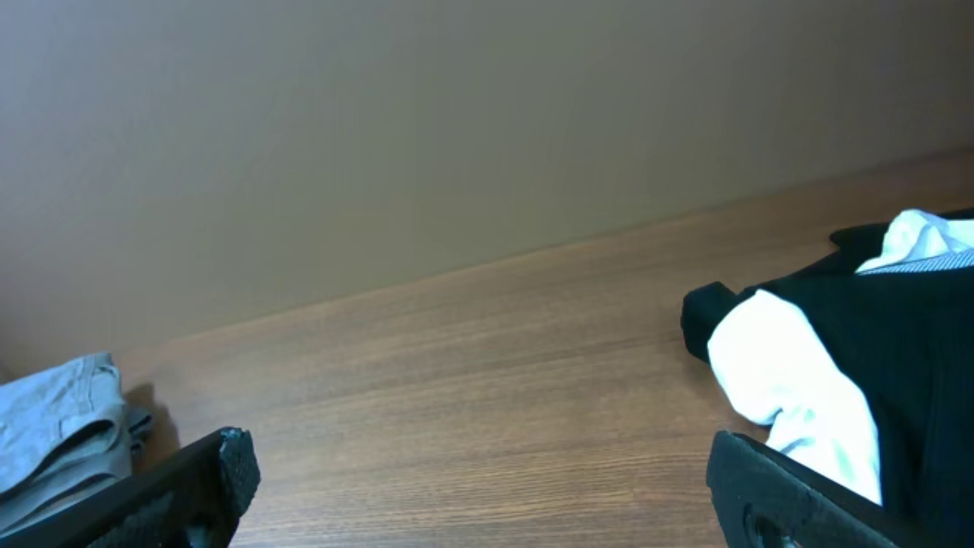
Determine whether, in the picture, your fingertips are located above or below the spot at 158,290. below
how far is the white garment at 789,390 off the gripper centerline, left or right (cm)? right 17.6 cm
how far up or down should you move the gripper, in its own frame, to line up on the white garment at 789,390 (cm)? down 10.9 cm
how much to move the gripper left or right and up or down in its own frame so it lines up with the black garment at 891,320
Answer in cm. right 26.6 cm and down 9.1 cm
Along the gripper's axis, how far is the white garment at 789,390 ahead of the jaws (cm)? 15.9 cm
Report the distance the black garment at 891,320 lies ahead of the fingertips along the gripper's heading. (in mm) 208 mm
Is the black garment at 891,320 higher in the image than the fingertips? yes
